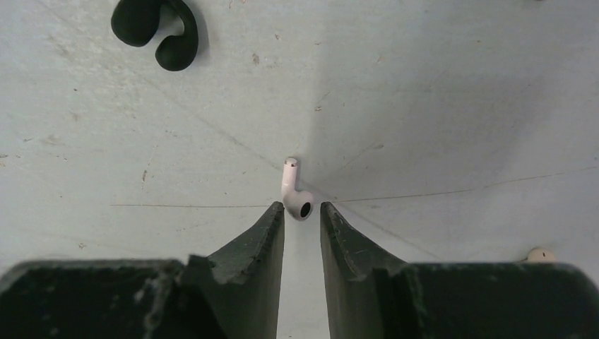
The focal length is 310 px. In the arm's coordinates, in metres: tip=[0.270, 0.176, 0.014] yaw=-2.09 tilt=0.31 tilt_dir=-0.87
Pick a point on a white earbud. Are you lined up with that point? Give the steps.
White earbud: pixel (298, 200)
Going straight down, the gripper lands at: (300, 204)
Error right in the image ≈ -0.001 m
Error up in the image ≈ 0.002 m
Image right, in the arm's axes = (cos(yaw), sin(yaw)) = (cos(-2.09), sin(-2.09)) = (-0.496, -0.868)
Image up, in the arm's axes = (-sin(yaw), cos(yaw)) = (0.868, -0.496)
Move = error right * image right + error up * image up = -0.001 * (-0.496, -0.868) + 0.002 * (0.868, -0.496) = (0.002, 0.000) m
Goal = tip + move = (0.270, 0.176) + (0.002, 0.000) = (0.272, 0.176) m
Distance to move = sqrt(0.002^2 + 0.000^2) = 0.002 m
Lined up (within 0.02 m)? 0.002 < 0.02, so yes
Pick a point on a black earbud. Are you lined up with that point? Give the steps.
Black earbud: pixel (135, 15)
Going straight down, the gripper lands at: (300, 204)
Error right in the image ≈ -0.050 m
Error up in the image ≈ 0.086 m
Image right, in the arm's axes = (cos(yaw), sin(yaw)) = (cos(-2.09), sin(-2.09)) = (-0.496, -0.868)
Image up, in the arm's axes = (-sin(yaw), cos(yaw)) = (0.868, -0.496)
Move = error right * image right + error up * image up = -0.050 * (-0.496, -0.868) + 0.086 * (0.868, -0.496) = (0.099, 0.001) m
Goal = tip + move = (0.270, 0.176) + (0.099, 0.001) = (0.369, 0.177) m
Distance to move = sqrt(0.099^2 + 0.001^2) = 0.099 m
Lined up (within 0.02 m)? 0.099 >= 0.02, so no
